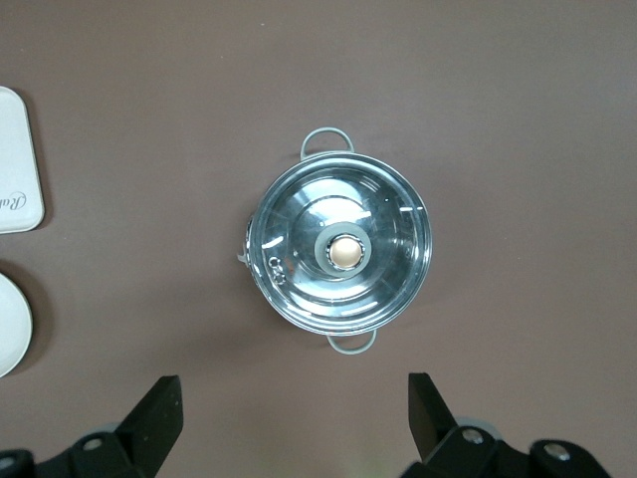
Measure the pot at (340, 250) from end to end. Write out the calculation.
True size ≈ 24.6 cm
Endpoints: (286, 317), (395, 170)
Size in pixels = sqrt((395 - 286)^2 + (317 - 170)^2) = 183 px
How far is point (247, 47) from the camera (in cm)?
59.9
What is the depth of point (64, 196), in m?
0.61
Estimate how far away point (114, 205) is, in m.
0.61
